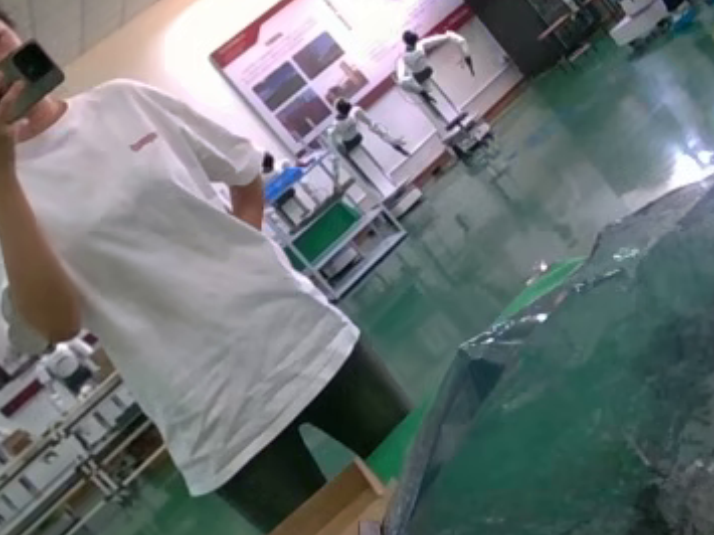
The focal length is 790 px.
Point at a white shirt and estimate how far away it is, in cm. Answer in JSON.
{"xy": [226, 342], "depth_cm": 128.7}
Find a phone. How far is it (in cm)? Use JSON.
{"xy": [29, 63], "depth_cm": 112.7}
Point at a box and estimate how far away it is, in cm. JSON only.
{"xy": [320, 529], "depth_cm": 120.8}
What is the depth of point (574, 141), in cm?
585.4
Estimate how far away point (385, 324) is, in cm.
548.3
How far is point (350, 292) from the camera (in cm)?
726.5
